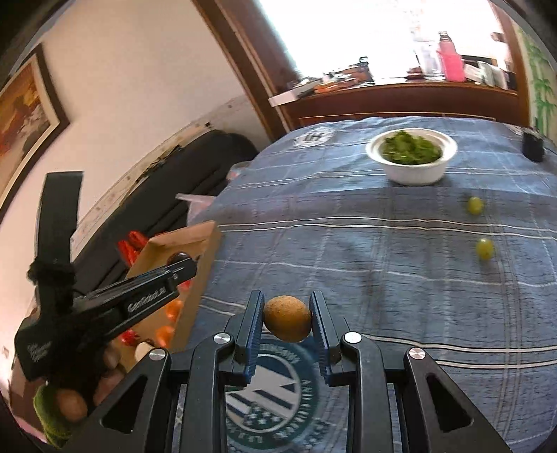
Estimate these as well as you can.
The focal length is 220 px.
From where the picture was taken, the spot at x=331, y=239 is about 28.0 centimetres away.
The distance between the lens and the round green-and-white emblem at x=276, y=397 is 15.4 centimetres.
The 3D distance between the brown egg-shaped fruit at x=287, y=318 and the round green-and-white emblem at x=276, y=397 comes to 12.2 centimetres.
distance from the spot at x=331, y=239 to the spot at x=210, y=230 is roughly 23.3 centimetres
The Euclidean distance from the spot at x=271, y=191 to the spot at x=203, y=297 measures 25.9 centimetres.
